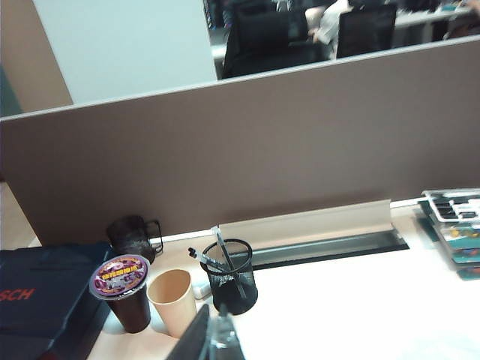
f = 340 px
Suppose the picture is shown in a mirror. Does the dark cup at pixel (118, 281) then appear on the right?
Yes
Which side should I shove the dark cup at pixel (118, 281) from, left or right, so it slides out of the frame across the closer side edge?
Right
